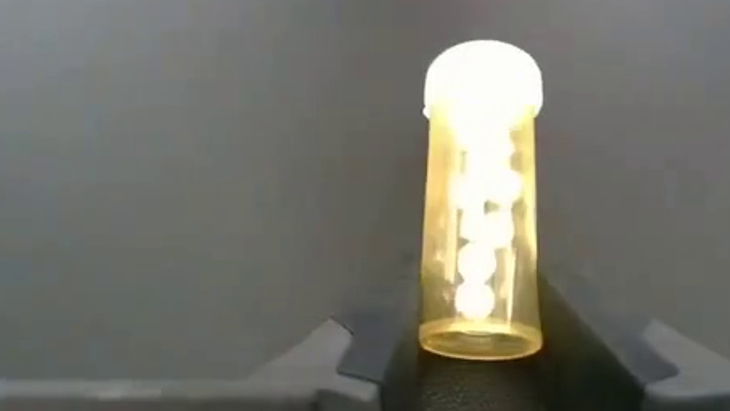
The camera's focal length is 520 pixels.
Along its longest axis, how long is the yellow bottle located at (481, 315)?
0.068 m
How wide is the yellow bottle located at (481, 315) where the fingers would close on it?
0.022 m
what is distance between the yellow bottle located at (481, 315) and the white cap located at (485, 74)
0.052 m
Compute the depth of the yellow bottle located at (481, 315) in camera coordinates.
0.090 m
